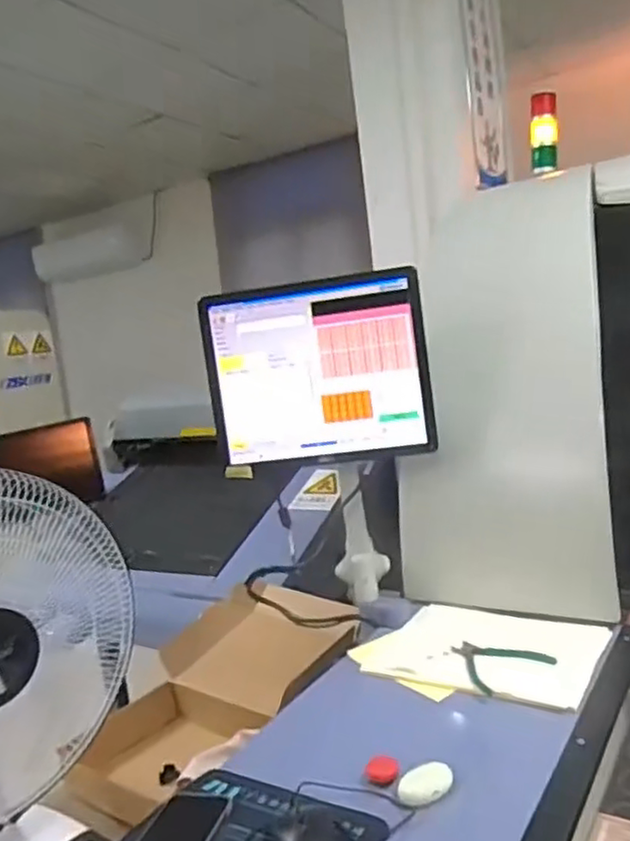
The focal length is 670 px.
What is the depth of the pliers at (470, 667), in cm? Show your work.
Opposite edges: (451, 648), (557, 663)
True span parallel to the image plane ≈ 15.4 cm
Span in the image = sqrt((557 - 451)^2 + (663 - 648)^2) = 107 px
Distance = focal length * true span / span in the image = 670 * 15.4 / 107 = 96.4 cm
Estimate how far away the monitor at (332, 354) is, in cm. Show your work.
Opposite edges: (209, 386), (428, 357)
True span parallel to the image plane ≈ 37.3 cm
Span in the image = sqrt((428 - 209)^2 + (386 - 357)^2) = 221 px
Distance = focal length * true span / span in the image = 670 * 37.3 / 221 = 113.1 cm
